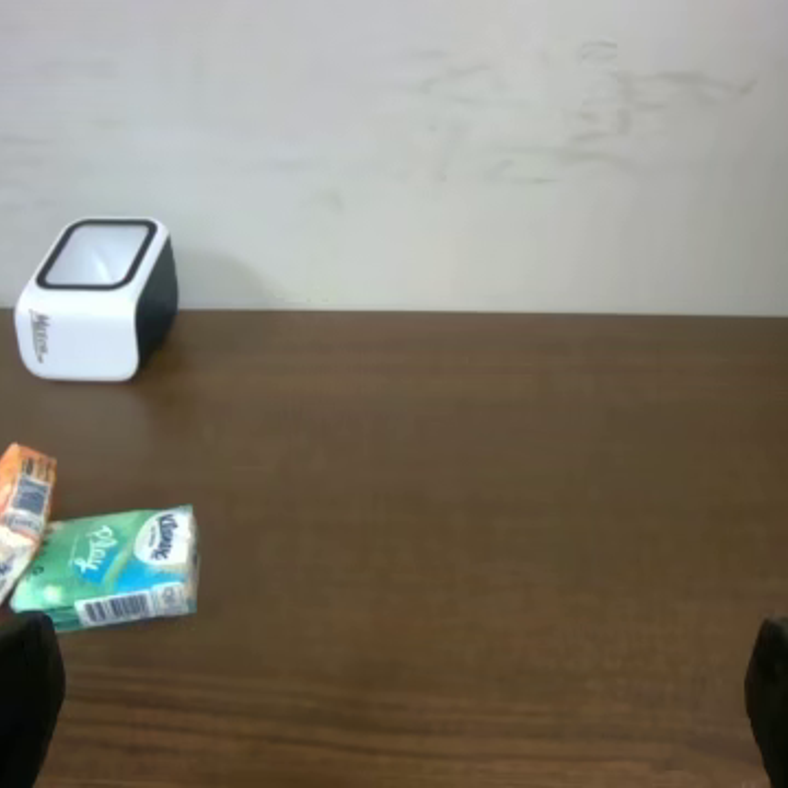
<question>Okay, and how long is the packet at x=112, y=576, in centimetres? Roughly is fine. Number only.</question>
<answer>7</answer>
